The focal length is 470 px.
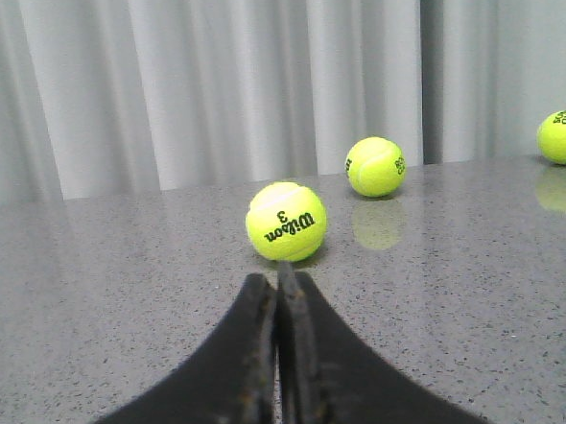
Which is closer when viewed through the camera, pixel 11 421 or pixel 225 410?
pixel 225 410

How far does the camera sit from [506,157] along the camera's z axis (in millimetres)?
655

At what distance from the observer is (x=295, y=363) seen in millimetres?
88

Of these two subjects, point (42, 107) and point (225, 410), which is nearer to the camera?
point (225, 410)

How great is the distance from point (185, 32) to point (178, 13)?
0.94 inches

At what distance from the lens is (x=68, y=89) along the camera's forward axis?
63.0cm

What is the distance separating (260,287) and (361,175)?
426 millimetres

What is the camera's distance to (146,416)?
0.06m

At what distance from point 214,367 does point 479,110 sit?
0.66m

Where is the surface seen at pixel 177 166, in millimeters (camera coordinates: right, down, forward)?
(-151, -66, 672)

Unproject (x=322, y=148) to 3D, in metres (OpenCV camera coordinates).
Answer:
(0.056, -0.090, 0.659)

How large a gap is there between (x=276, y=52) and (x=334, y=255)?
34.4 centimetres

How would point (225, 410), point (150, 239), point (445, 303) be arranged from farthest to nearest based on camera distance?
point (150, 239)
point (445, 303)
point (225, 410)

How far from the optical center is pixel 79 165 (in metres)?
0.66

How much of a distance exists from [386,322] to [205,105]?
1.496 feet

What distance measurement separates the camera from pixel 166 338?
12.33 inches

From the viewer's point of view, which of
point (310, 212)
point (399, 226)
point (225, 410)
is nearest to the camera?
point (225, 410)

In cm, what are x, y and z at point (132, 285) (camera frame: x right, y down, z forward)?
(-12.5, 6.1, 39.2)

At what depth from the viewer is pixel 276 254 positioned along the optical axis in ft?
1.25

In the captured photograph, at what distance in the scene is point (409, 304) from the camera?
12.71 inches

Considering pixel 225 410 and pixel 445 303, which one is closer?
pixel 225 410

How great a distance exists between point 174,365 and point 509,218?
0.33 metres

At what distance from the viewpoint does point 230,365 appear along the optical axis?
0.07m
